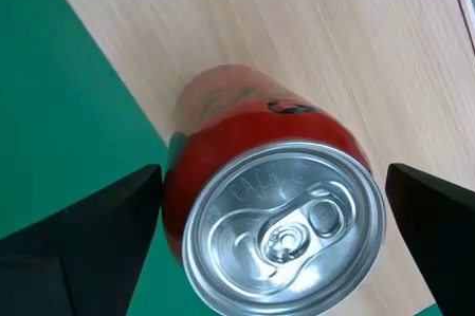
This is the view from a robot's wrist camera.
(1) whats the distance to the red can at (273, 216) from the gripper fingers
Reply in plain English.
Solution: From the end effector fingertips to the red can at (273, 216) it is 2.0 centimeters.
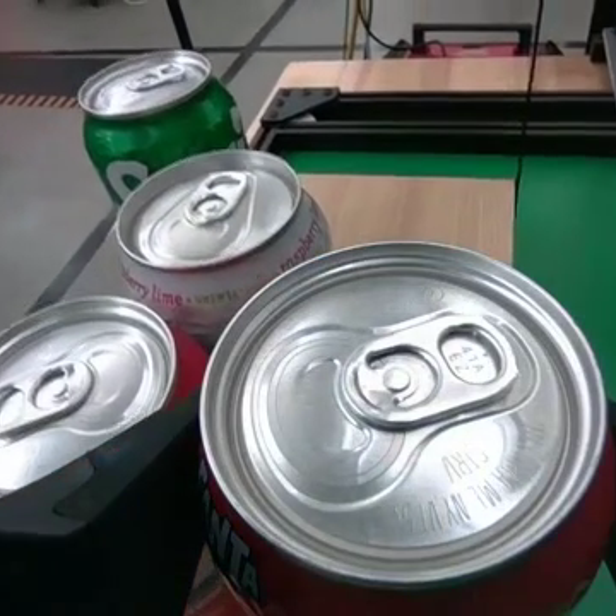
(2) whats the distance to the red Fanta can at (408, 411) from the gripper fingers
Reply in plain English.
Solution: From the end effector fingertips to the red Fanta can at (408, 411) it is 4.1 centimeters.
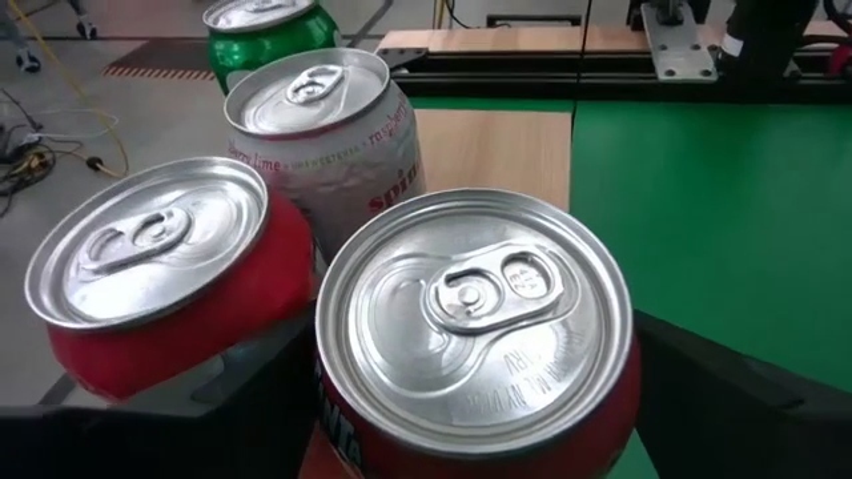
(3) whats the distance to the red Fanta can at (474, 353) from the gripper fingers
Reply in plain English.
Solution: From the end effector fingertips to the red Fanta can at (474, 353) it is 4.2 centimeters.
